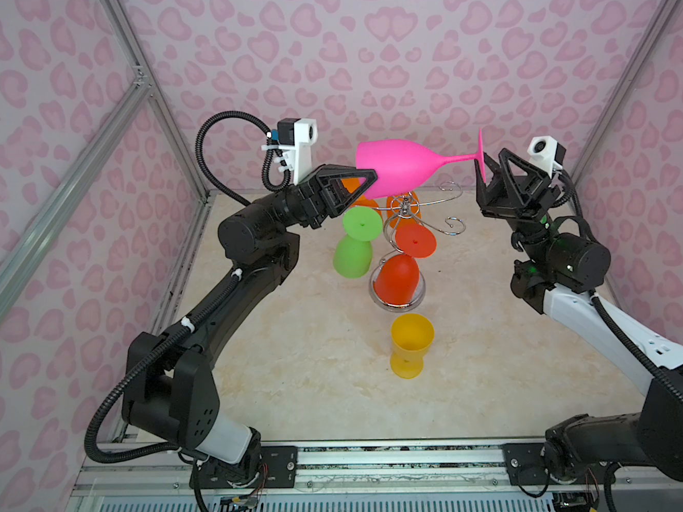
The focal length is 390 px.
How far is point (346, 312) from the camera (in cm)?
96.7
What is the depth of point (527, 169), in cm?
52.4
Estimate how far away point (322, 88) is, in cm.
99.7
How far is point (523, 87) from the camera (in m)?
1.002
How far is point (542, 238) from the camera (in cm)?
57.3
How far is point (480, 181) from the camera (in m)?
0.559
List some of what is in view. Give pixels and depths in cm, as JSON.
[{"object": "yellow plastic wine glass", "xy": [411, 335], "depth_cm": 82.2}, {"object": "green plastic wine glass", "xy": [361, 225], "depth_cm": 71.3}]
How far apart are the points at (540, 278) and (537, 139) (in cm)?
21.3
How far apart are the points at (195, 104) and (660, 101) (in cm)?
114.8
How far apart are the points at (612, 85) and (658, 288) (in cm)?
52.2
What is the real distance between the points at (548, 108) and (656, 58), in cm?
24.6
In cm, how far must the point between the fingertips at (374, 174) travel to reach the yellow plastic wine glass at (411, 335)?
43.7
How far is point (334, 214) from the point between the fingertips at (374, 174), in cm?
8.0
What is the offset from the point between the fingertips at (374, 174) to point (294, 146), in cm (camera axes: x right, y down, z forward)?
-10.7, -3.6, -0.8
